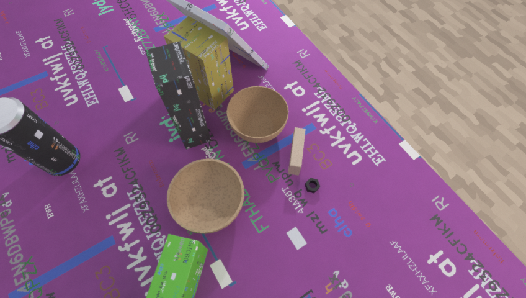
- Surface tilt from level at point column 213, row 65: 90 deg
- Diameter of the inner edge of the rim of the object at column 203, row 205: 9.8 cm
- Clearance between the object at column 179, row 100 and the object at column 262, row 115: 3.2 cm
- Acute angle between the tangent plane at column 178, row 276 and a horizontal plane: 0 deg
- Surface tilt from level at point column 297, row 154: 0 deg
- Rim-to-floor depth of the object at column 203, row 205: 3.1 cm
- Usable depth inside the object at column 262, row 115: 4.6 cm
